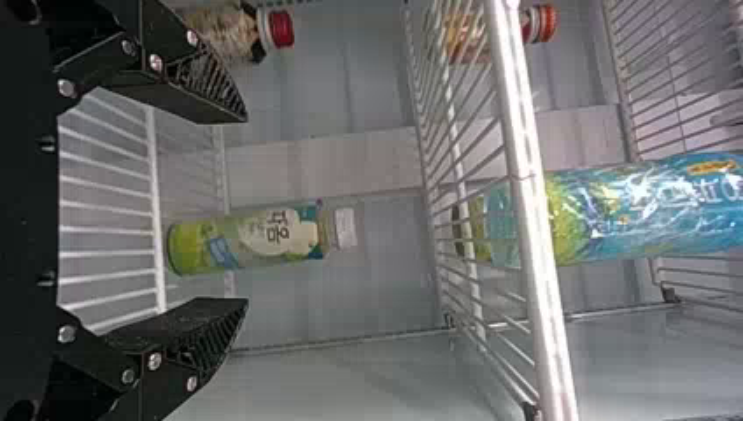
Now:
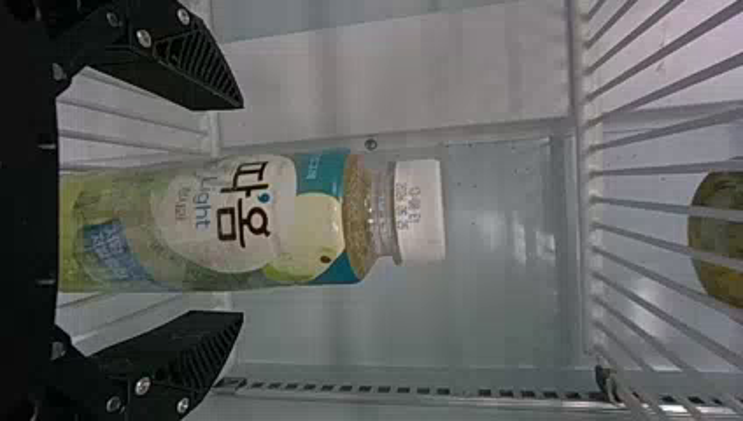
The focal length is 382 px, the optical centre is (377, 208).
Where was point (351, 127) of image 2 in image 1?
[308, 193]
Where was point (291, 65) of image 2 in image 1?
[274, 160]
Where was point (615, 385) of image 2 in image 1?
[452, 318]
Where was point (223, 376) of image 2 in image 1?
[233, 347]
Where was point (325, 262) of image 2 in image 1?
[310, 247]
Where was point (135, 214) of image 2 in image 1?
[231, 233]
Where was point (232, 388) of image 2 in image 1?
[241, 351]
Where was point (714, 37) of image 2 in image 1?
[483, 148]
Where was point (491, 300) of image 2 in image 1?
[392, 287]
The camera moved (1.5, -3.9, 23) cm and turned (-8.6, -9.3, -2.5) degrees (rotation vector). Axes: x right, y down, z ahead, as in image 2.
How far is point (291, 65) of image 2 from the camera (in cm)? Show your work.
In image 1: (274, 160)
Lens distortion: small
Without the rotation = (274, 160) rotated by (8.6, 9.3, 2.5) degrees = (340, 99)
Shift in x = 340 - 291 = 49 px
Pixels from centre = 340 - 377 = -37 px
Depth = (focal length * move right - pixels from centre * move ahead) / shift = (382 * 1.5 - (-37) * 23) / 49 = (573 - (-851)) / 49 = 1424 / 49 = 29.1 cm
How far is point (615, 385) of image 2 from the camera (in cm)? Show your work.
In image 1: (452, 318)
Lens distortion: small
Without the rotation = (452, 318) rotated by (8.6, 9.3, 2.5) degrees = (512, 266)
Shift in y = 266 - 385 = -119 px
Pixels from centre = 266 - 208 = 58 px
Depth = (focal length * move down - pixels from centre * move ahead) / shift = (382 * (-3.9) - 58 * 23) / (-119) = (-1489.8 - 1334) / (-119) = -2823.8 / (-119) = 23.7 cm
